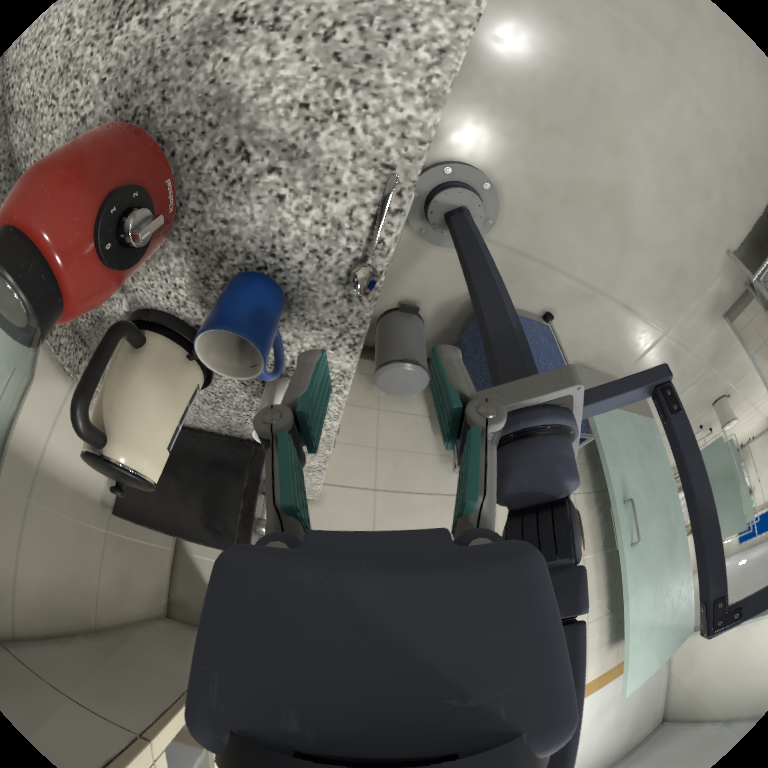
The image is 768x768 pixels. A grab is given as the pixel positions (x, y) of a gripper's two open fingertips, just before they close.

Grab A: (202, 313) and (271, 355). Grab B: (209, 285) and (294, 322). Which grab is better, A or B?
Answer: A

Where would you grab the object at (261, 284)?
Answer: [[200, 317], [275, 351]]

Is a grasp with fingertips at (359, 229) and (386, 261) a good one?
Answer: Yes

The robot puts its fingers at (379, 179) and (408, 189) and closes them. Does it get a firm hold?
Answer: No

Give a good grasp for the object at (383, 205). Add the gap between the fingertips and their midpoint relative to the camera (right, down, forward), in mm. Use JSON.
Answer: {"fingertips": [[362, 224], [391, 232]], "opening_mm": 28, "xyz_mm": [-6, -146, 260]}

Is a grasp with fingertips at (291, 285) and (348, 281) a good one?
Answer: No

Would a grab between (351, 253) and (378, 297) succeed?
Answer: Yes

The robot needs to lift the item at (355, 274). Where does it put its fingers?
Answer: [[340, 278], [388, 277]]

